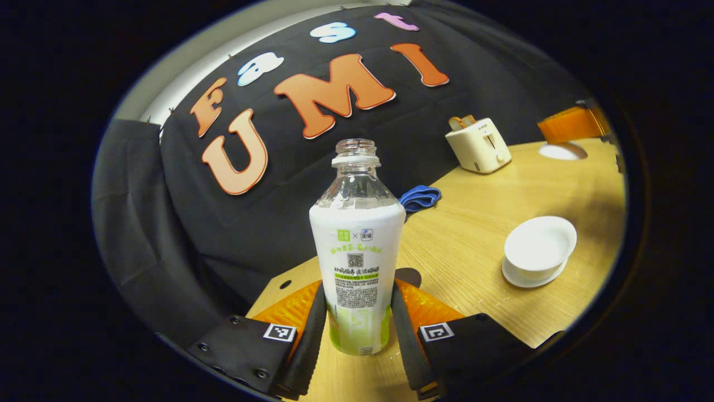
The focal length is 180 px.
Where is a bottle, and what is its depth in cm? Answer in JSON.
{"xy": [358, 214], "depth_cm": 8.3}
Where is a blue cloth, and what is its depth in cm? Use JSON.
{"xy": [420, 199], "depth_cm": 44.7}
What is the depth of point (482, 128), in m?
0.347
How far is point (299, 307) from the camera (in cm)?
8.6
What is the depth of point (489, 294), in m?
0.117
